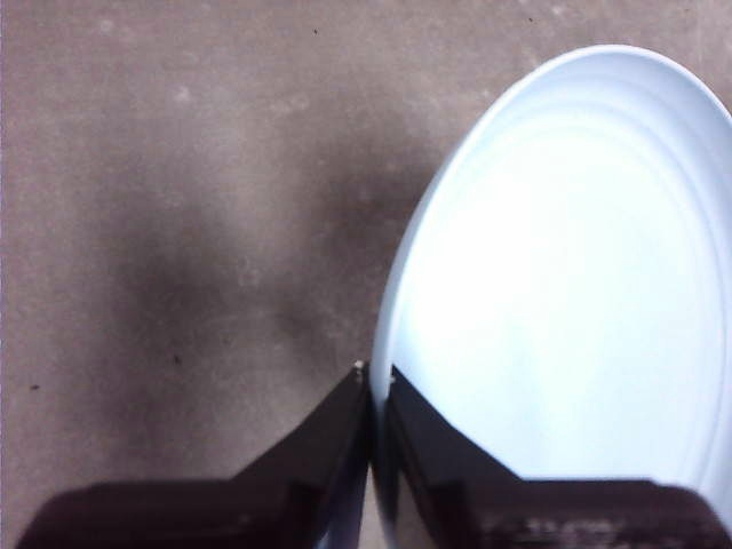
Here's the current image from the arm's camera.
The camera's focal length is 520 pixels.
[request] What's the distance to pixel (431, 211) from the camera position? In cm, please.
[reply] 12.5
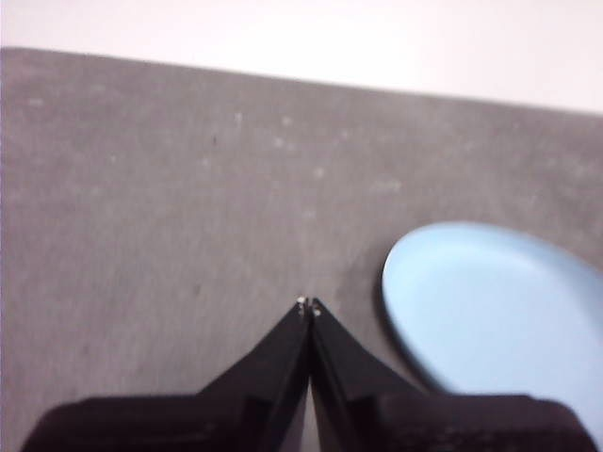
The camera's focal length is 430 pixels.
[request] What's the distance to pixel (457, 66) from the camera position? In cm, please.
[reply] 77.1
